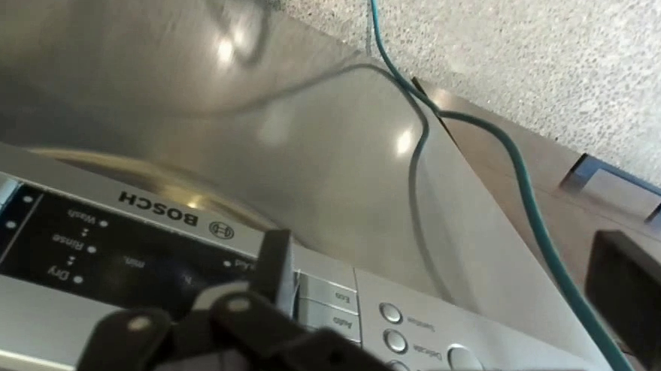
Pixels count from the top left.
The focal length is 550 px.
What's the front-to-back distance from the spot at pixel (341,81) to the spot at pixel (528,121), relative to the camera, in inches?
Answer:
14.1
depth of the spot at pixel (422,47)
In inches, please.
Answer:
37.1
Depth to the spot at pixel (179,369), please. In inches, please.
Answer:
4.3
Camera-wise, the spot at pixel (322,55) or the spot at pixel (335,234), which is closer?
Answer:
spot at pixel (335,234)
